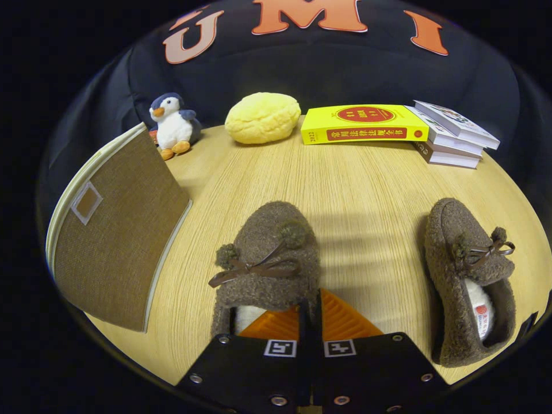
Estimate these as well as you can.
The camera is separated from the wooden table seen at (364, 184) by 27 cm.
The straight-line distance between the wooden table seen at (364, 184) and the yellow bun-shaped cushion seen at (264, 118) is 24 cm.
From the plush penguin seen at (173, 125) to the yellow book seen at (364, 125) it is 48 cm.
